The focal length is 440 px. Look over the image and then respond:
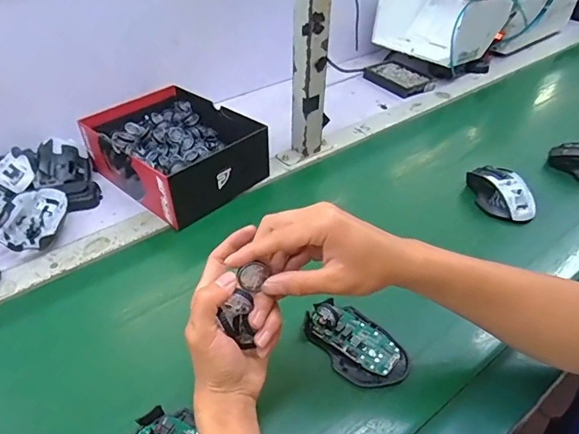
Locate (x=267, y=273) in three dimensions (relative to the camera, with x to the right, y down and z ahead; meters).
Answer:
(-0.019, 0.047, 0.351)

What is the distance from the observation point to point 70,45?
0.76 meters

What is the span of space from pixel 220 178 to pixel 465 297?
0.37 m

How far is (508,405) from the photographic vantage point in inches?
16.76

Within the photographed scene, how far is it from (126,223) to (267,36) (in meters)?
0.48

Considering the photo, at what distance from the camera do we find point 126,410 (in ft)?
1.41

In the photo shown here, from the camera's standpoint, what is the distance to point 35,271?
541mm

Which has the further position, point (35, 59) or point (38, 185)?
point (35, 59)

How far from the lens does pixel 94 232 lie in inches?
23.84

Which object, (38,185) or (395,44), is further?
(395,44)

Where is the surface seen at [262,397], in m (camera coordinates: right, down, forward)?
(-0.027, 0.180, 0.424)

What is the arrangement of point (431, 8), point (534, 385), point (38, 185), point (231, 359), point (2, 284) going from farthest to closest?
point (431, 8), point (38, 185), point (2, 284), point (534, 385), point (231, 359)

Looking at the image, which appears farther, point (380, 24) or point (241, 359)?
point (380, 24)

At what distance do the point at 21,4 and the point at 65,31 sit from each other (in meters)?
0.07

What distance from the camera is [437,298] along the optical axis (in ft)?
1.25

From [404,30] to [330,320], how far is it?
0.86 meters

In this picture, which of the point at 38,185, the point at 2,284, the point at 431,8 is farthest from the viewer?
the point at 431,8

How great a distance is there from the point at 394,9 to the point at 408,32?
0.216 ft

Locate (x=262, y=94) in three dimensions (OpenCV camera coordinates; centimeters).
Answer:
(-5.6, -24.6, 90.1)

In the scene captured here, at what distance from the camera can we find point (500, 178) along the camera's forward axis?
650mm

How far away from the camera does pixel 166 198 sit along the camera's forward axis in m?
0.58

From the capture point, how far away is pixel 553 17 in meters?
1.13

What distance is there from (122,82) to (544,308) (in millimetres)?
775
